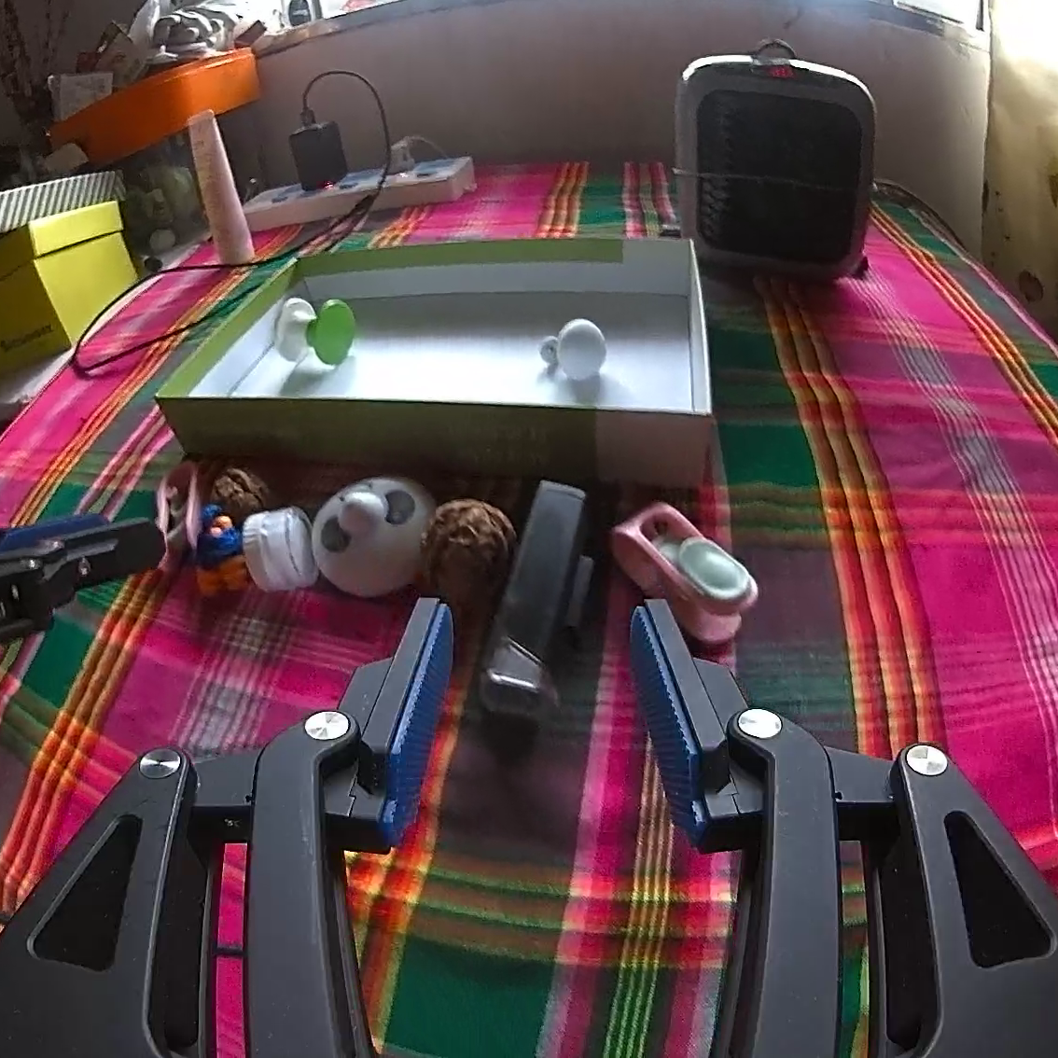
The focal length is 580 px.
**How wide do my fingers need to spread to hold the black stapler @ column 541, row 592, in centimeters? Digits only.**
1.7

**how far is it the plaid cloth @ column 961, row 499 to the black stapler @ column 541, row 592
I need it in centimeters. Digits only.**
17.2

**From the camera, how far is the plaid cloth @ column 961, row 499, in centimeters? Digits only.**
18.2

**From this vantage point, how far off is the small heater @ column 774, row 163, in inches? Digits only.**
10.4

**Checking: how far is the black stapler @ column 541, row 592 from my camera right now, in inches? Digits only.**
5.9

